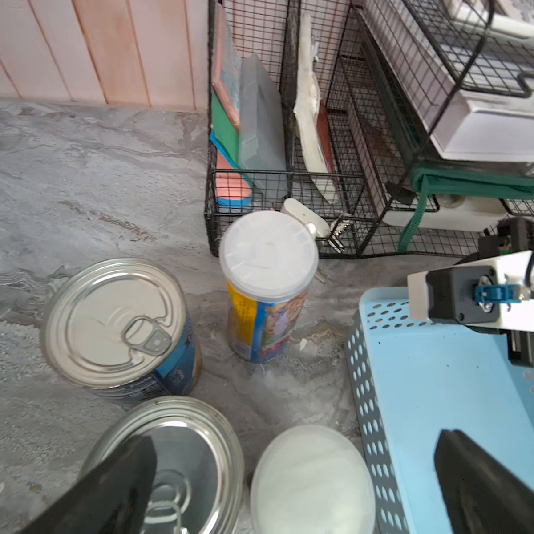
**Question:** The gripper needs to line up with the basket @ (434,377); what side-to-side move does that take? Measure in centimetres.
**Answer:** 15.1 centimetres right

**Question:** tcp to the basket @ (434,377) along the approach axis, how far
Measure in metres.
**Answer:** approx. 0.178 metres

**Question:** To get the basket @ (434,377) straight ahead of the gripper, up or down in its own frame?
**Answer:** down

